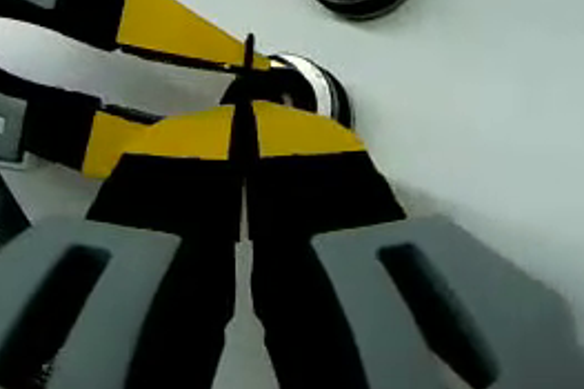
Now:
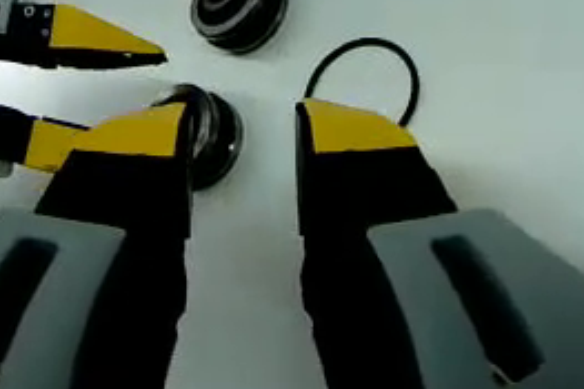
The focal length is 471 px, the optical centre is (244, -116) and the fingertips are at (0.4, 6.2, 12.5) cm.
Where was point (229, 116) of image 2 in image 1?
[344, 98]
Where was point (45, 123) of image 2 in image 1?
[106, 113]
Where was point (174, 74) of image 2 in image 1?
[277, 40]
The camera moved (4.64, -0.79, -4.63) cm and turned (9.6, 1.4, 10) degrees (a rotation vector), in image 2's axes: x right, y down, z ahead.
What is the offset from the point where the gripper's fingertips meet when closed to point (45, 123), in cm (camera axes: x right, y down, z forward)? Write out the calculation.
Same point in image 1: (106, 113)
Lens distortion: too large to triangulate
Depth ≈ 14.7 cm
Right of the camera ≈ -7.4 cm
Down from the camera ≈ 8.8 cm
Offset = (right, down, depth) − fingertips = (-7.4, 8.8, 14.7) − (0.4, 6.2, 12.5) = (-7.8, 2.6, 2.2) cm
If I closed now, would that point be between the fingertips? no
